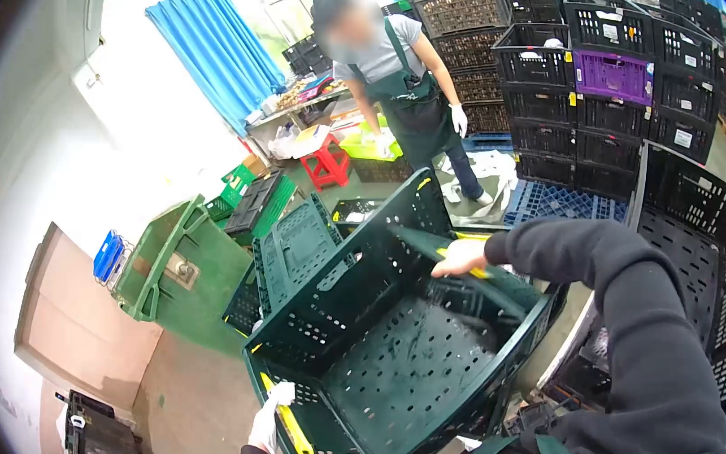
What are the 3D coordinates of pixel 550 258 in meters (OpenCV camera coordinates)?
(0.222, 0.035, 0.270)

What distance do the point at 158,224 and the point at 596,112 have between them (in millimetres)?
2621

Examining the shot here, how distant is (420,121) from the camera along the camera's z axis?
1203mm

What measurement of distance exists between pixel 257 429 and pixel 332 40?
4.448 feet

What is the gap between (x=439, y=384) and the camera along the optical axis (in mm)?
544

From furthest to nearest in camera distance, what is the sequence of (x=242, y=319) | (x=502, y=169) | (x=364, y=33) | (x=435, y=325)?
(x=502, y=169) → (x=242, y=319) → (x=364, y=33) → (x=435, y=325)

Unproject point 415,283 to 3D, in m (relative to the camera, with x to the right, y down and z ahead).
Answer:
(0.144, 0.155, 0.744)

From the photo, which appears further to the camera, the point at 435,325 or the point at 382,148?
the point at 382,148

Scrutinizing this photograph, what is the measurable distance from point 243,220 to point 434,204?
1483 millimetres

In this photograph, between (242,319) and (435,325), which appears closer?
(435,325)

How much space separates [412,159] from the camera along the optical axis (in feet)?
4.723

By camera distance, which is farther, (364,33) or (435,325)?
(364,33)

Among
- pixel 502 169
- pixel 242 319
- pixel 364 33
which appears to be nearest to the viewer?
pixel 364 33

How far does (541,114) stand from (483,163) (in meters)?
0.745

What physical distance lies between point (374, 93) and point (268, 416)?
1.187 metres

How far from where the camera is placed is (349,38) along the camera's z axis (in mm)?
988

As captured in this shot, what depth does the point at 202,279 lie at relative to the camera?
1.250 metres

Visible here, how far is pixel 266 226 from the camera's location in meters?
1.854

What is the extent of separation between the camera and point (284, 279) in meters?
0.977

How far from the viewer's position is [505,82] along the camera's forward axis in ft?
3.388

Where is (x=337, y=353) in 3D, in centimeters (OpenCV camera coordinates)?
(-7.4, 34.4, 69.8)

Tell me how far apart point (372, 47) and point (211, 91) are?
2.433m

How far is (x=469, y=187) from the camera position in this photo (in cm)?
152.1
